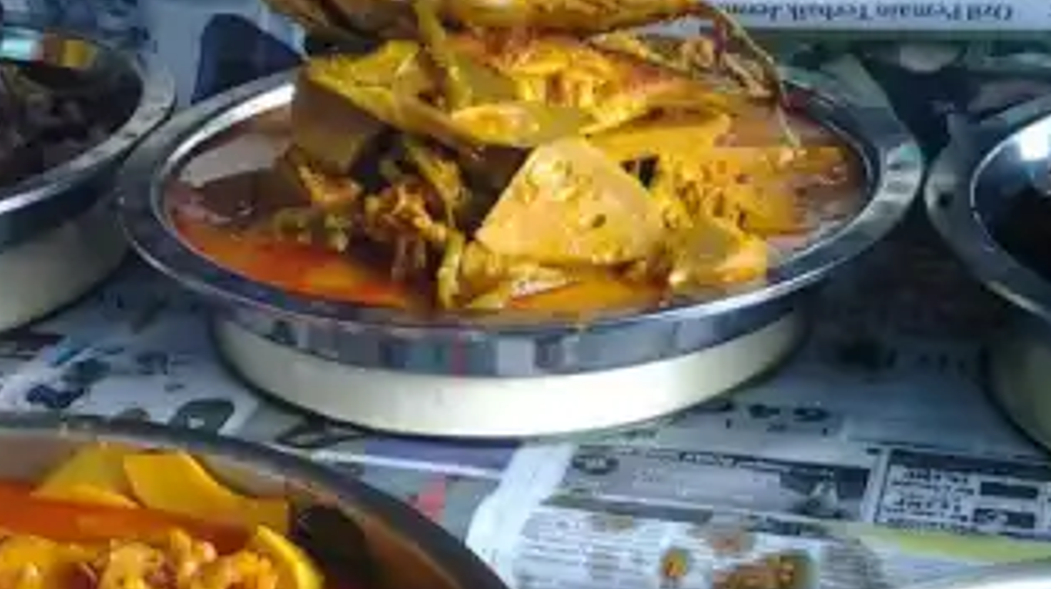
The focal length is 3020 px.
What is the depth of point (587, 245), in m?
1.096
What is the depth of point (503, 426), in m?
1.112
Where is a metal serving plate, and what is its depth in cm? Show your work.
Position in the image: (490, 329)
Opposite edges: (135, 249), (892, 229)
Size in pixels = √((892 − 135)² + (249 − 229)²) = 757 px
Real size ≈ 27.1 cm
Distance from the camera = focal length × real size ÷ size in pixels = 3020 × 27.1 ÷ 757 = 108.1 cm
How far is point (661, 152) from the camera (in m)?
1.117
